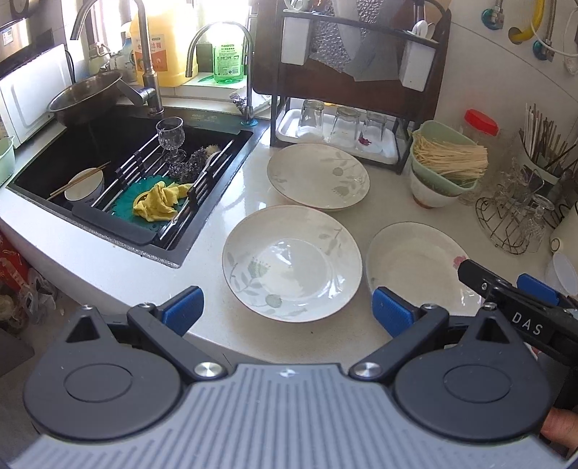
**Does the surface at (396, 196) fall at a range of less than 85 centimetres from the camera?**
yes

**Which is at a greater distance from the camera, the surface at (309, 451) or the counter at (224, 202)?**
counter at (224, 202)

